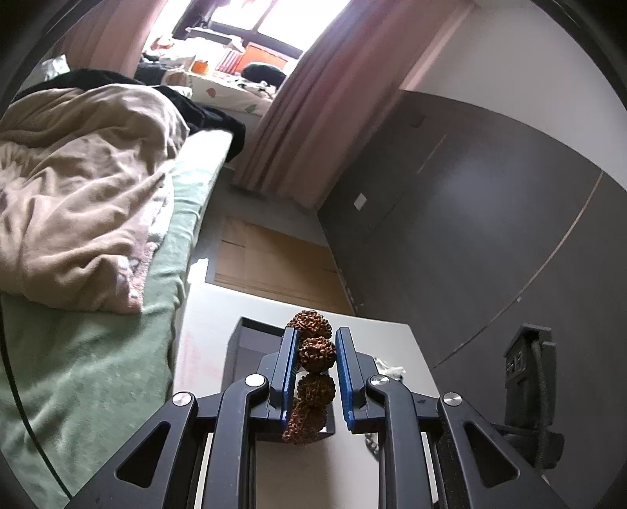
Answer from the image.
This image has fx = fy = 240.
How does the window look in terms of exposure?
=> The window is overexposed, with bright daylight washing out the view outside.
Could you work out the distance between the dark box seen at (250, 345) and the green sheet seen at (117, 352) (centimeters)? Answer in a sentence.
=> I'd say 15.7 centimetres.
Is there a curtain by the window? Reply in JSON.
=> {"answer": "yes"}
Which is closest to the camera between the spot at (273, 453) and the dark box seen at (250, 345)? Tell me briefly.
=> Closer: the spot at (273, 453)
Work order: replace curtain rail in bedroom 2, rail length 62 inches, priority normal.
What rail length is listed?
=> The listed rail length is 62 inches.
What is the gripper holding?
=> It is holding a string of brown, rough-textured beads.
